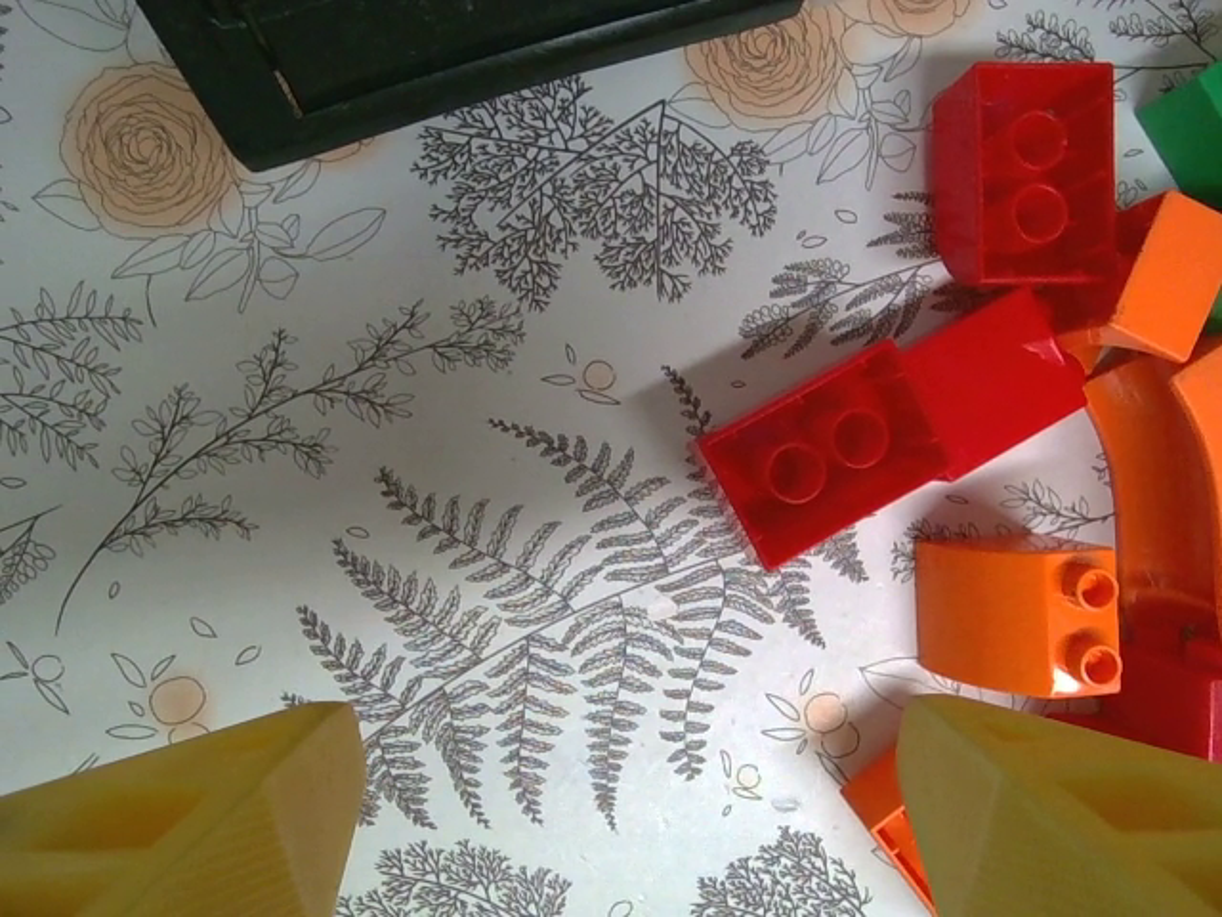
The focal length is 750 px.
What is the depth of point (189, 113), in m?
0.172
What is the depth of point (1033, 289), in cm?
16.7
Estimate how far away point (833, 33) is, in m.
0.180
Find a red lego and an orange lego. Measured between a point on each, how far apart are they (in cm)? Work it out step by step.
Red lego: at (1024, 132), depth ≈ 16.2 cm
Orange lego: at (1016, 610), depth ≈ 16.0 cm
Offset in the image plane ≈ 10.4 cm
Depth offset = 16.2 - 16.0 = 0.2 cm
Distance = √(offset in the image plane² + depth offset²) = √(10.4² + 0.2²) = 10.4 cm
